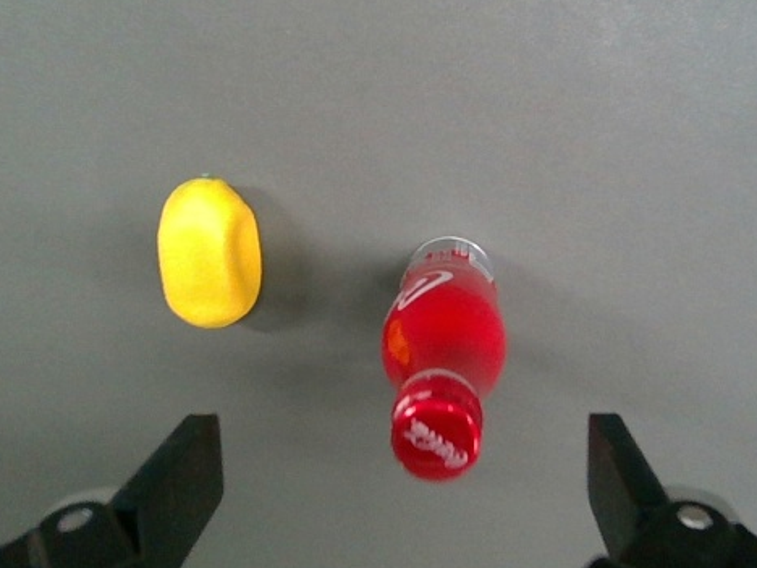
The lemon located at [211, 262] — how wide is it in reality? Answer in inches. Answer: 2.0 in
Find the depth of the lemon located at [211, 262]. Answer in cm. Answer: 30.9 cm
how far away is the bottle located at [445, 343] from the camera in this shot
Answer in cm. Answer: 21.1 cm
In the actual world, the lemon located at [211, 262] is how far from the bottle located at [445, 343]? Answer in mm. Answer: 153 mm
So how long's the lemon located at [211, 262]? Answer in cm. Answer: 7.6 cm
